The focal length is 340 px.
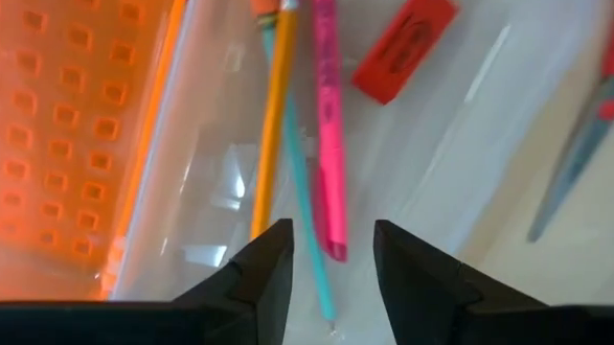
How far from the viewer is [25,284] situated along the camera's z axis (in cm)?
18.3

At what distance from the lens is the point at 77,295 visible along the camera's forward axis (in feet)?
0.616

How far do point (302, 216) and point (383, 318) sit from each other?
3.86 inches

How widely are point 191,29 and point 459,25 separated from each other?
120 millimetres

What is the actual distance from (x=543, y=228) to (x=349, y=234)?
12.0cm

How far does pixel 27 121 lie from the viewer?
15.5 centimetres

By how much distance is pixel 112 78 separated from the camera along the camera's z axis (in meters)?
0.151

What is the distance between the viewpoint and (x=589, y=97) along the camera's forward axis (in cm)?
17.3

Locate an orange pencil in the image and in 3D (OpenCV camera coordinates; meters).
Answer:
[273, 133], at (-0.015, -0.017, 0.149)

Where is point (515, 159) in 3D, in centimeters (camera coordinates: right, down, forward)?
(11.5, -0.7, 18.5)

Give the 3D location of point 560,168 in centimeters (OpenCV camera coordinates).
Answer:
(14.3, -0.2, 18.9)

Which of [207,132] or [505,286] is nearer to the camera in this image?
[505,286]

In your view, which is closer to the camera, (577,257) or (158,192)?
(158,192)

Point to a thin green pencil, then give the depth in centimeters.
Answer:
(313, 244), 19.0 centimeters

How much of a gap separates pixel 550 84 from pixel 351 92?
102mm

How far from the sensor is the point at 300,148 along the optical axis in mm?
170

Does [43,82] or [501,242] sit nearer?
[43,82]

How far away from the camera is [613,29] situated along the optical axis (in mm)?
159

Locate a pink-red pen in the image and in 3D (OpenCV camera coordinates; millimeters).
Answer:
(327, 122), at (9, -22, 153)

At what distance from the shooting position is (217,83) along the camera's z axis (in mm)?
157

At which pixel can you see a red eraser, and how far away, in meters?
(405, 44), 0.144 meters
